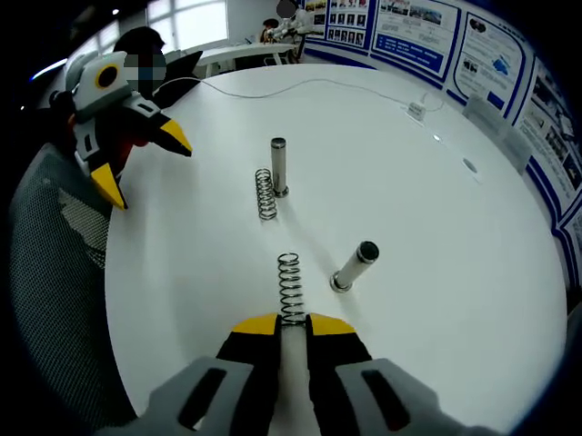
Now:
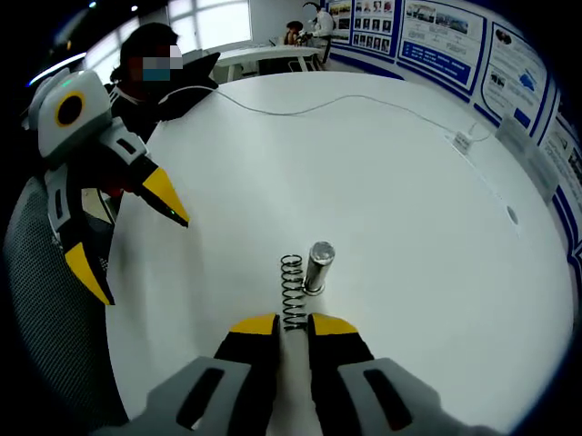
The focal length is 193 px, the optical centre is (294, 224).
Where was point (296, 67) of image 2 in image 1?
[271, 62]
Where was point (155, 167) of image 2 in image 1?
[169, 119]
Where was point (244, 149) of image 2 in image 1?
[228, 120]
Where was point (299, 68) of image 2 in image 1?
[274, 63]
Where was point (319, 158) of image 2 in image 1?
[286, 121]
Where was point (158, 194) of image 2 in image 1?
[173, 135]
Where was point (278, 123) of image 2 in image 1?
[254, 102]
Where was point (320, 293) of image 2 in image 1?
[287, 194]
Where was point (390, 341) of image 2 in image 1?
[349, 228]
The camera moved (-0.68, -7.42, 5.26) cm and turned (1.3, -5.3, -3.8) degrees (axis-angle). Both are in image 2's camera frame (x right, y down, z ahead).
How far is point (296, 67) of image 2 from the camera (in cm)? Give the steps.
Match in image 1: (271, 62)
Lens distortion: too large to triangulate
Estimated depth ~ 157.0 cm
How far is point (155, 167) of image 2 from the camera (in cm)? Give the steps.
Match in image 1: (169, 119)
Lens distortion: too large to triangulate
Estimated depth ~ 11.0 cm
